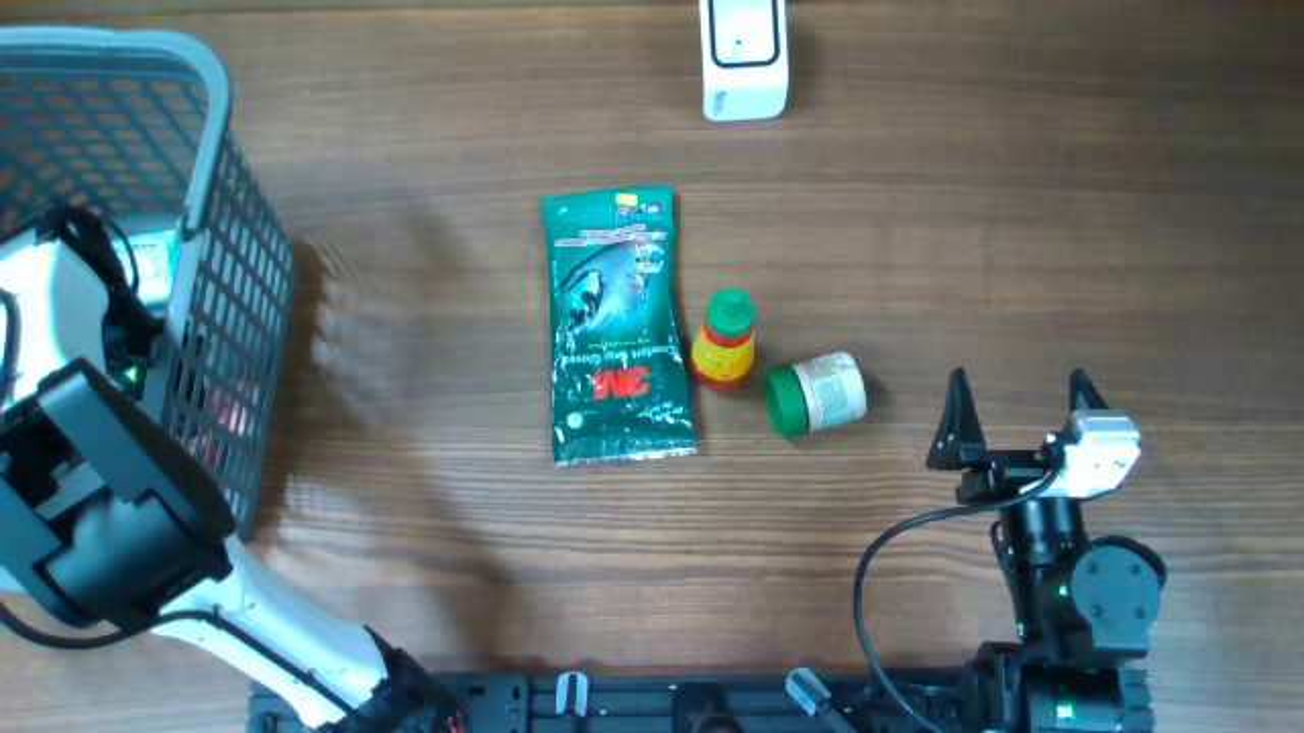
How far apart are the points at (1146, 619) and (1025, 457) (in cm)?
14.1
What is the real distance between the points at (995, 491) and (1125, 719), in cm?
17.2
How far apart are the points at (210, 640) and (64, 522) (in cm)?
11.4
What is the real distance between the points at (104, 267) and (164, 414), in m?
0.152
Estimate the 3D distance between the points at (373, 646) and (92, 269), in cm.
33.6
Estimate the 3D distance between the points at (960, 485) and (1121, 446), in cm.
11.8
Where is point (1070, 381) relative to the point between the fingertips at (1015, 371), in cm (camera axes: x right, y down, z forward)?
4.7, 0.8, 0.7
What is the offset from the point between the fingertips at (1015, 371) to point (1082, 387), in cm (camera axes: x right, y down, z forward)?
4.9, 1.3, -1.1
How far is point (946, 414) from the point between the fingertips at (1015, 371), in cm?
6.7
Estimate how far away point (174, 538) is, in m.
0.500
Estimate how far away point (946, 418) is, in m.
0.733
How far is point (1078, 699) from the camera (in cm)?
62.7
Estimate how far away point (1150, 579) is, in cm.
58.4
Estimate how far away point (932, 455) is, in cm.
73.0
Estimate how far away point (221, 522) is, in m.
0.519
